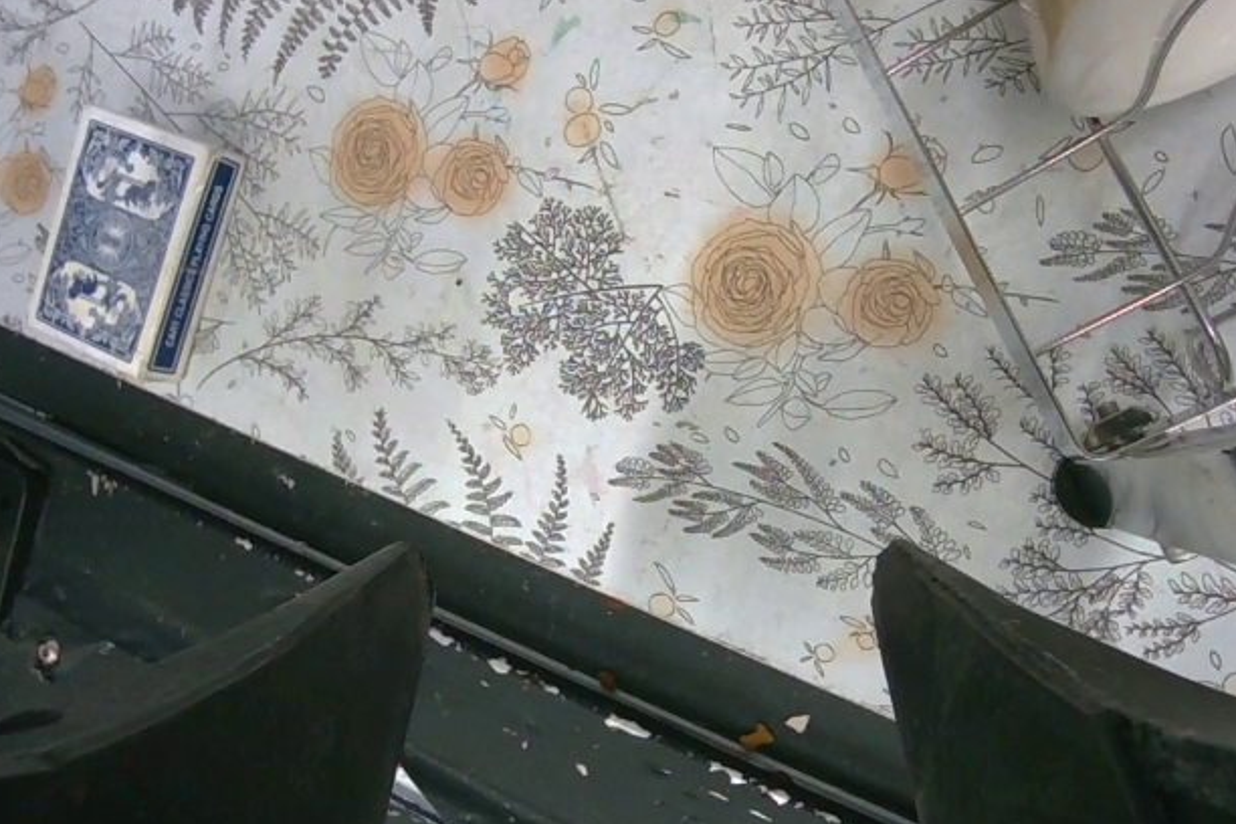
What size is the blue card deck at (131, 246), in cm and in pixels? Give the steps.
Physical span ≈ 8.9 cm
Edges: (97, 362), (166, 132)
Span in pixels = sqrt((166 - 97)^2 + (362 - 132)^2) = 240 px
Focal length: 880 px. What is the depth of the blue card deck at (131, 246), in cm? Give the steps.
Distance from the camera = focal length * physical span / span in pixels = 880 * 8.9 / 240 = 32.6 cm
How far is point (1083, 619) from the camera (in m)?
0.237
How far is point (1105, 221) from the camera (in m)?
0.235
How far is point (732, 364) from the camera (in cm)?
26.8
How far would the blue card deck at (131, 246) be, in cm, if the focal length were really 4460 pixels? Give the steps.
Distance from the camera = focal length * physical span / span in pixels = 4460 * 8.9 / 240 = 165.4 cm
